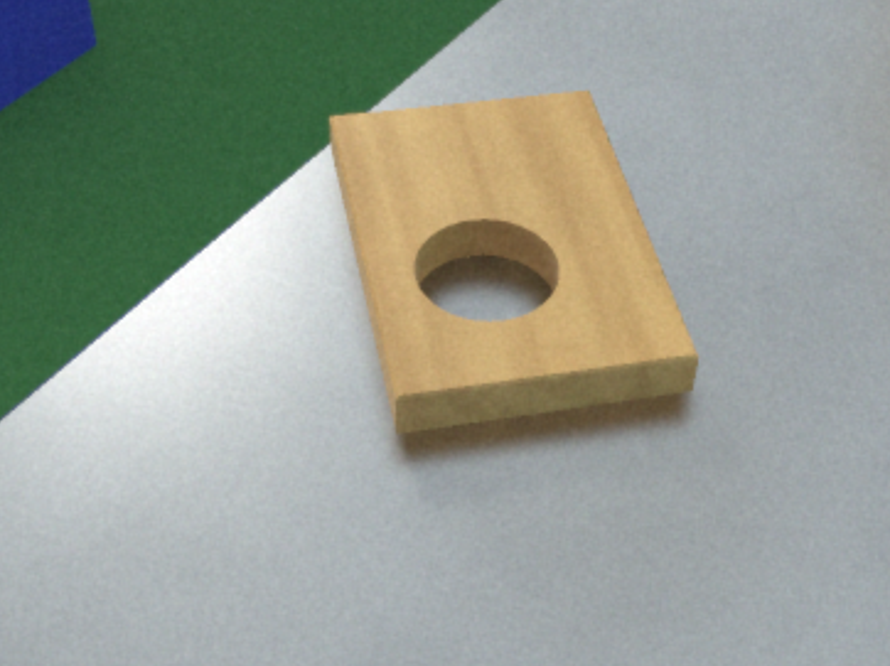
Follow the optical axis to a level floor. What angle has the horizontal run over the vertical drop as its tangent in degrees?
43°.
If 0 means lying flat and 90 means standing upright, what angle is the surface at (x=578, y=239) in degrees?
0°.
